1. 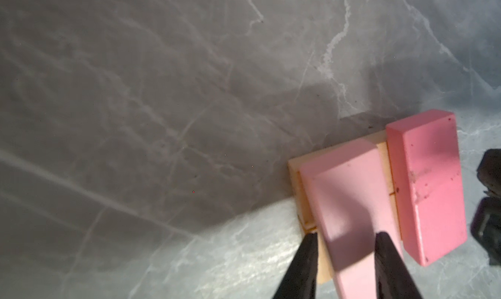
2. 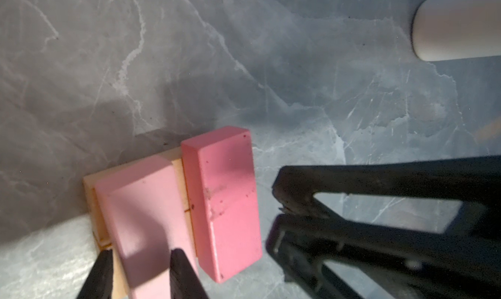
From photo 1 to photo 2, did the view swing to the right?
Yes
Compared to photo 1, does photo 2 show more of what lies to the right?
Yes
